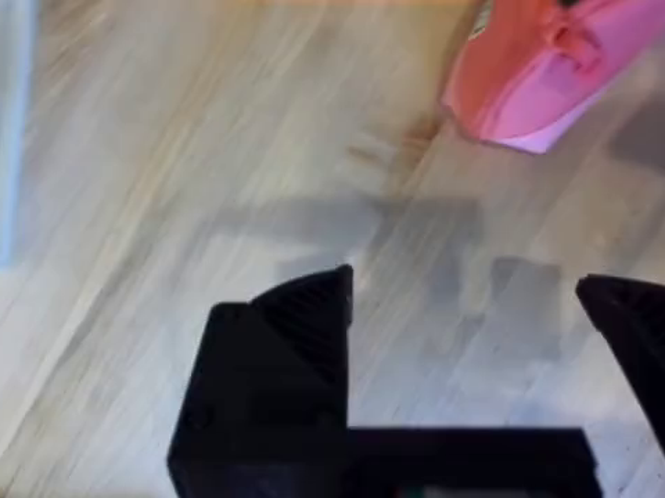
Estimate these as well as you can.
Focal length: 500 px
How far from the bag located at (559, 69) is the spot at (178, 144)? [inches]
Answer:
Estimated: 9.3 in.
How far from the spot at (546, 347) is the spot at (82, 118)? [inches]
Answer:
Estimated: 13.6 in.
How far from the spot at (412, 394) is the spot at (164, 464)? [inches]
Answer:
Estimated: 6.7 in.
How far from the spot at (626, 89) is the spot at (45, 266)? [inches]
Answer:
Estimated: 15.9 in.
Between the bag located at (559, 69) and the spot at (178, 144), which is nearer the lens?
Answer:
The bag located at (559, 69) sits closer.
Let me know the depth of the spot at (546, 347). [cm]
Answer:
32.5 cm.
